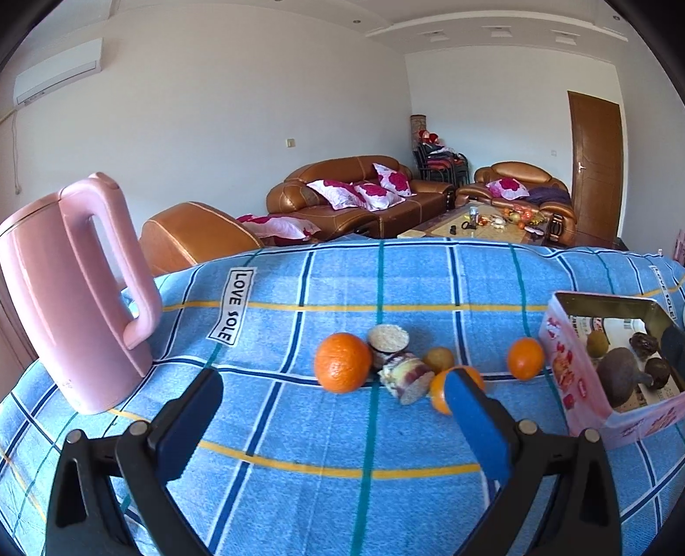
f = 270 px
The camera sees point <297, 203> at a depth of 2.21 m.
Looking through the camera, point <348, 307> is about 0.26 m away.
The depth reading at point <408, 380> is 0.17 m.
